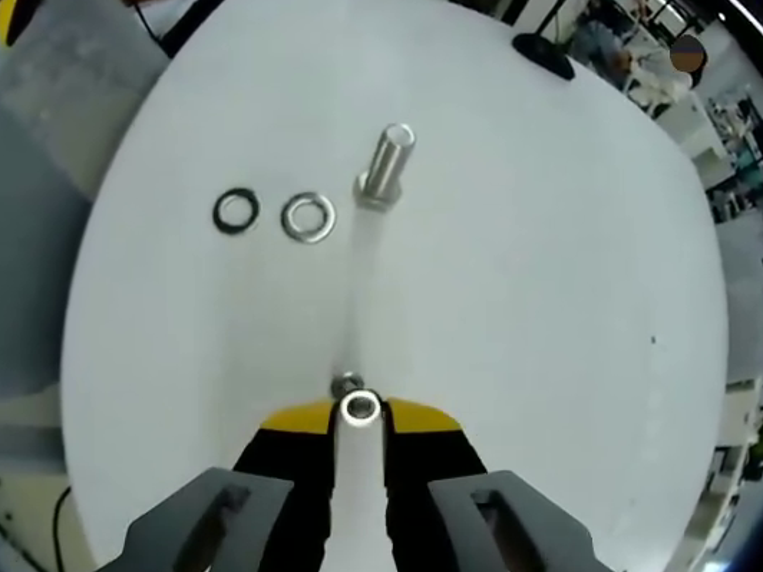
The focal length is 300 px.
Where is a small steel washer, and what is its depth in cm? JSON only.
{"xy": [300, 234], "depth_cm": 19.6}
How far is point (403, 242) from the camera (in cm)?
20.3
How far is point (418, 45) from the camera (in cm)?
26.6
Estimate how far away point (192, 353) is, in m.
0.170
